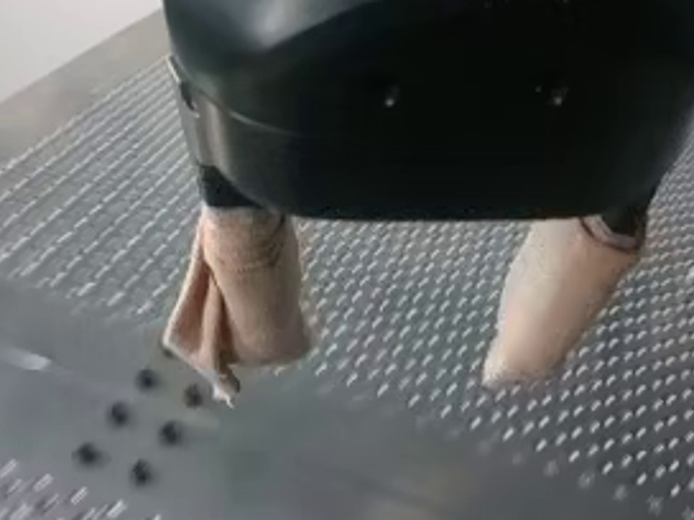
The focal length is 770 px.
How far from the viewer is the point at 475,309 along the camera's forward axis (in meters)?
0.548

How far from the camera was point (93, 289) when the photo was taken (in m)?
0.500

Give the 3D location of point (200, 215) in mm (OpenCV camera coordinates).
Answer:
(-110, -33, 587)

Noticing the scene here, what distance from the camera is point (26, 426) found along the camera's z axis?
40.7 cm

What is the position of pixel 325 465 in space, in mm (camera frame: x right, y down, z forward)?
(-12, 112, 418)

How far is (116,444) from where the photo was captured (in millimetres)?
406

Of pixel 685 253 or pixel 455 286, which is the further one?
pixel 685 253

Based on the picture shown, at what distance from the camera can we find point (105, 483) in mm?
388

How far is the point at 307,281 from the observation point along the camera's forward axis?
542 mm

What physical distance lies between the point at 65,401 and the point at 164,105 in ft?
1.178

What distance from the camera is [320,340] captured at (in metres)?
0.496

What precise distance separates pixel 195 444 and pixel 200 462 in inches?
0.48

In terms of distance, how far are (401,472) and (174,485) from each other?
4.79 inches

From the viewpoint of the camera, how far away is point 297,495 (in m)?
0.399

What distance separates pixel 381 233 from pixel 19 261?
10.22 inches

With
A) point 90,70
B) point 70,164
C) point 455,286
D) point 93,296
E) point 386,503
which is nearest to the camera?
point 386,503

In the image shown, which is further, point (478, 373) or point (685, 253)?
point (685, 253)

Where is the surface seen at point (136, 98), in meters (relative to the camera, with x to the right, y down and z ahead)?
(-0.190, -0.146, 0.711)

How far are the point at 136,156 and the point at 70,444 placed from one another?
29.4 centimetres

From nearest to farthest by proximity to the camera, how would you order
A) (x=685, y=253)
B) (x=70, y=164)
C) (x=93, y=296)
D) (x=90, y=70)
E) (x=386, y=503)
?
(x=386, y=503), (x=93, y=296), (x=70, y=164), (x=685, y=253), (x=90, y=70)

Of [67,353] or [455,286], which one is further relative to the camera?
[455,286]

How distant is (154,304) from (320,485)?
0.169 m

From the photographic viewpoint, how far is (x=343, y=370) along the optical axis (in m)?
0.477
